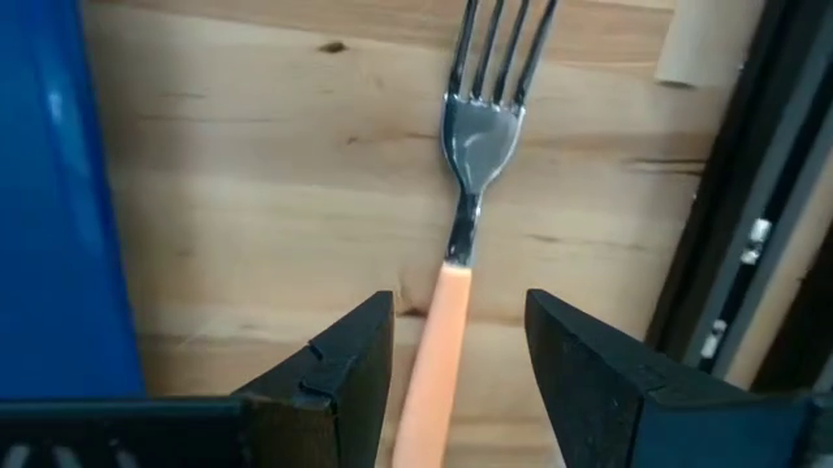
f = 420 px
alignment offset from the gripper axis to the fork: right: 7 millimeters; up: 44 millimeters
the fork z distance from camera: 126 millimeters
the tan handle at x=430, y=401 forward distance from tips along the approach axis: 28 millimeters
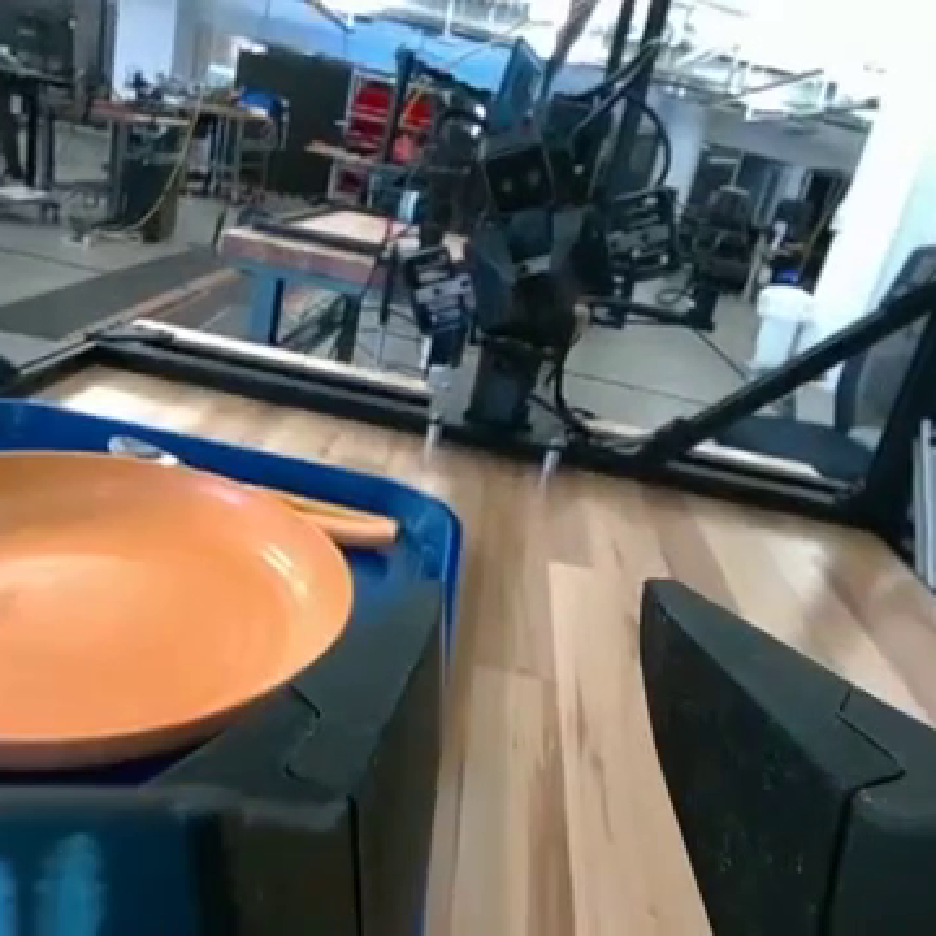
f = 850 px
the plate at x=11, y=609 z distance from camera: 382 millimeters
